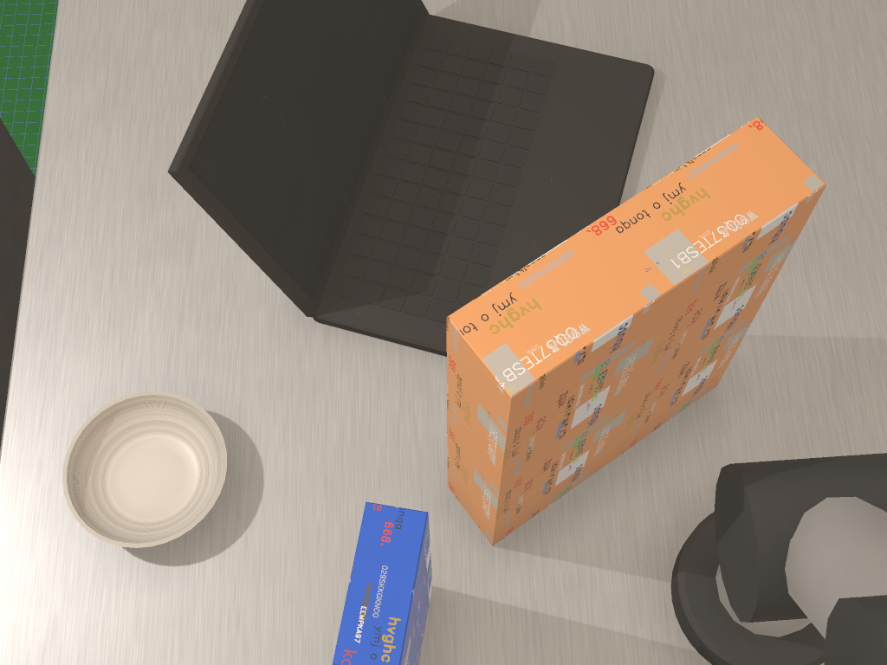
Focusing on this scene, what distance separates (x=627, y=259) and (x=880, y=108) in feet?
1.63

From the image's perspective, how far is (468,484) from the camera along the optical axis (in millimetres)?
788

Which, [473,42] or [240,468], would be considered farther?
[473,42]

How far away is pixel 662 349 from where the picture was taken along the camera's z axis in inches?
27.19

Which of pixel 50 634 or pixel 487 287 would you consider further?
pixel 487 287

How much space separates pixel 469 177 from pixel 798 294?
277 mm

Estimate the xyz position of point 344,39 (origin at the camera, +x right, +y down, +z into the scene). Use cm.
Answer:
(-7.7, -22.8, 91.3)

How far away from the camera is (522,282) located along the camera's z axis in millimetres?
605

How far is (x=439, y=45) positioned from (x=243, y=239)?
29.6 centimetres

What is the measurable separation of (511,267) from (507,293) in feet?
1.05

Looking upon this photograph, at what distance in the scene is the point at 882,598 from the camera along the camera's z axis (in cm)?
49.1

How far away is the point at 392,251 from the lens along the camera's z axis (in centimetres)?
92.4

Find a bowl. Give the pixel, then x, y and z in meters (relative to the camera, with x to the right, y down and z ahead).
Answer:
(145, 469), at (-0.219, 0.101, 0.859)

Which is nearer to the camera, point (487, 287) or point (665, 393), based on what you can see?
point (665, 393)

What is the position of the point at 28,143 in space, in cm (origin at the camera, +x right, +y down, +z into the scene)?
(-72.4, -33.0, 204.2)

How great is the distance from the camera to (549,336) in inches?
23.31

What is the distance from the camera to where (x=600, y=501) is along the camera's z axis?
2.792 ft

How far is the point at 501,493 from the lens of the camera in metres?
0.73

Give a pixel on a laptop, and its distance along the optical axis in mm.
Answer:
[404,156], 962 mm
